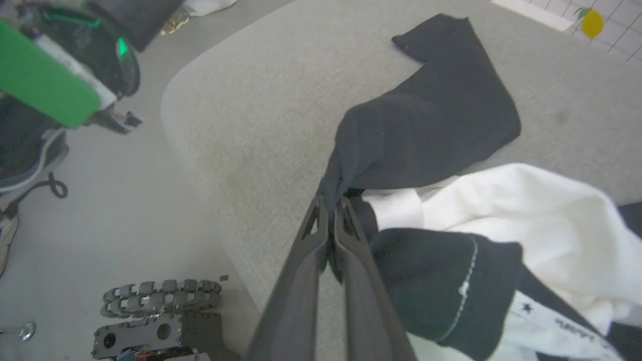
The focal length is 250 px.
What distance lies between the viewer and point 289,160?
10.19 inches

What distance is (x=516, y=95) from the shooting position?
0.241 metres

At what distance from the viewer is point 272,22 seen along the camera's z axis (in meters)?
0.385

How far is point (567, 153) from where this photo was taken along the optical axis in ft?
0.677

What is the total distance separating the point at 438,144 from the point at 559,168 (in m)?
0.100

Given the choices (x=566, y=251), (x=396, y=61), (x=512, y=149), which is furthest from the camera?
(x=396, y=61)

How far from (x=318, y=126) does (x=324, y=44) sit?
0.136m

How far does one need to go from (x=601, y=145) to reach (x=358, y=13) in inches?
12.46

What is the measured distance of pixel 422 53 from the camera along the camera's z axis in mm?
283

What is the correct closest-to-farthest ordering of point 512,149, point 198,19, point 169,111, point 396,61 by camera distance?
point 512,149
point 396,61
point 169,111
point 198,19

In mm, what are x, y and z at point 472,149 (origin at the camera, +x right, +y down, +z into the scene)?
(137, -27, 225)

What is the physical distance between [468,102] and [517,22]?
0.169 m

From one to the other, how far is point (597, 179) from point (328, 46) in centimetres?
30.6

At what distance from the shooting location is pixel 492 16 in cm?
31.0

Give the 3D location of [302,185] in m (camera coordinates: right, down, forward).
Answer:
(-0.019, 0.007, 0.244)

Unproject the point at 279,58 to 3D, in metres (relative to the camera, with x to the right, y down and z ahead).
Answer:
(-0.056, -0.162, 0.331)

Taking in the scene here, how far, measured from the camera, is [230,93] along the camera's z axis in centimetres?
32.3

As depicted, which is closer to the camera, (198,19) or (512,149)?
(512,149)

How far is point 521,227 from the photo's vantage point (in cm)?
19.0

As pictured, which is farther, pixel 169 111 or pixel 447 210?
pixel 169 111

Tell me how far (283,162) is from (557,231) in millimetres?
239

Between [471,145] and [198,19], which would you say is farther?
[198,19]

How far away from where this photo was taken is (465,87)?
24.8 cm
